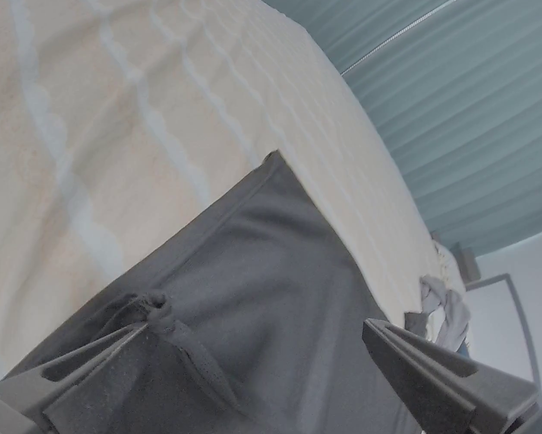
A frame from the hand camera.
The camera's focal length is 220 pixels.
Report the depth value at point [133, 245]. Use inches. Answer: Around 4.2 inches.
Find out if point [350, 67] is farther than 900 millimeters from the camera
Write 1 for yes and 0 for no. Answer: 1
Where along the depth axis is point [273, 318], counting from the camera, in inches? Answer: Around 6.1 inches.
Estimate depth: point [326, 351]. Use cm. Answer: Around 18.2 centimeters.
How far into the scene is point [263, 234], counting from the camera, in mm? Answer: Around 175 millimeters.
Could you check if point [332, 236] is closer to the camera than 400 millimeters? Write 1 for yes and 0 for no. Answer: 1
